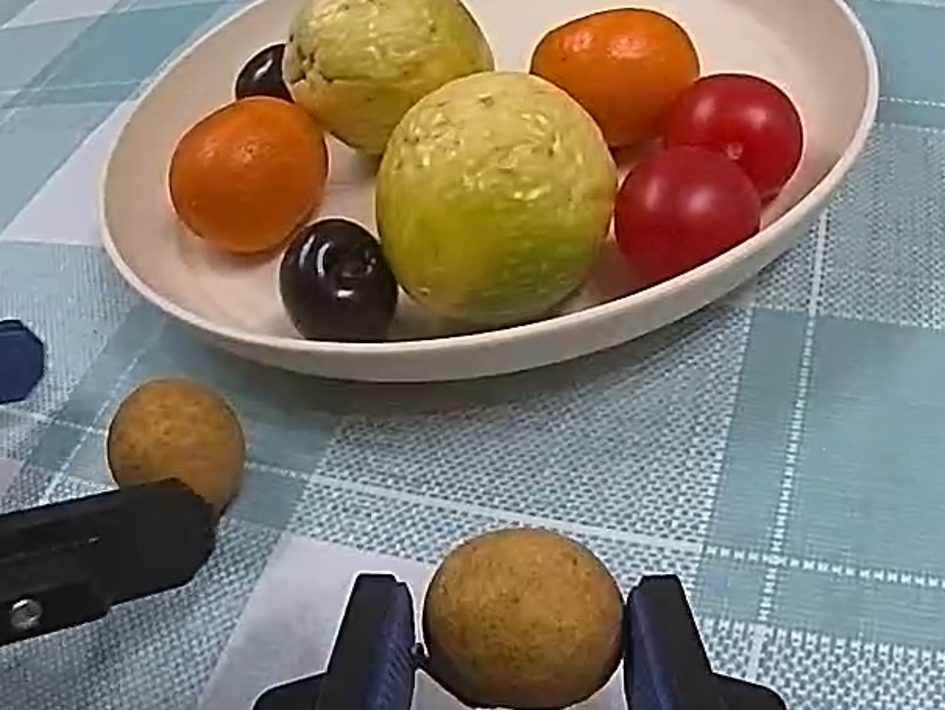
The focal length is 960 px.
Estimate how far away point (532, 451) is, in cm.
18.0
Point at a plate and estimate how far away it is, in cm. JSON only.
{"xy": [750, 11], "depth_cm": 25.6}
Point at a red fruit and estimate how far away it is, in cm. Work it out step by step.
Pixel: (743, 116)
Endpoints: (682, 93), (800, 158)
Size in pixels = sqrt((800 - 682)^2 + (158 - 93)^2) = 135 px
Real size: about 2.9 cm
Depth = focal length * real size / size in pixels = 960 * 2.9 / 135 = 20.6 cm
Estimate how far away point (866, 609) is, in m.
0.146
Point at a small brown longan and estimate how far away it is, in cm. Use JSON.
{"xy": [170, 426], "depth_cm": 16.7}
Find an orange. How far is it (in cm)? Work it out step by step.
Pixel: (248, 166)
Endpoints: (212, 244), (284, 100)
Size in pixels = sqrt((284 - 212)^2 + (244 - 100)^2) = 161 px
Real size: about 3.8 cm
Depth = focal length * real size / size in pixels = 960 * 3.8 / 161 = 22.7 cm
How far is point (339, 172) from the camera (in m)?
0.245
